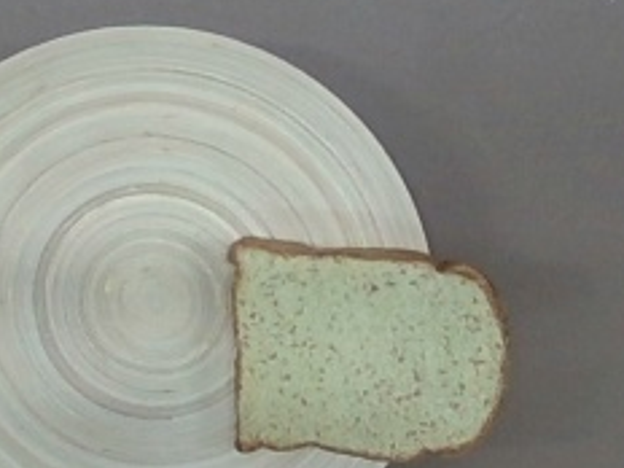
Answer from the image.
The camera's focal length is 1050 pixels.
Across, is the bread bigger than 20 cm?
no
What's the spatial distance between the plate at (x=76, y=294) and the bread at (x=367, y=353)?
16.0 cm
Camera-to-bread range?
53.2 cm
